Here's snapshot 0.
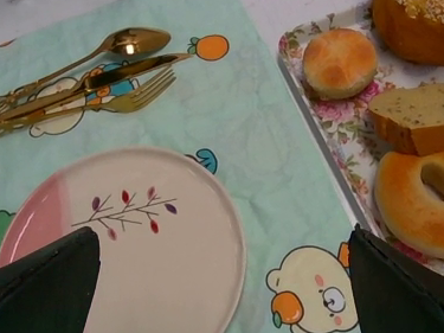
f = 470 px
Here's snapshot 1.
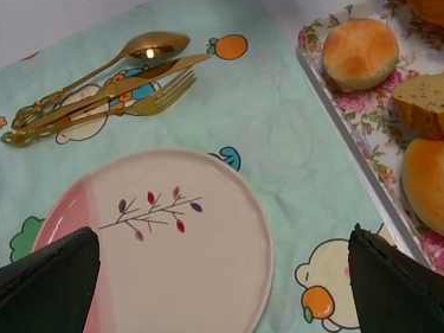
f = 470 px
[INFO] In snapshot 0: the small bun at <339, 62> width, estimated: 6.4 cm
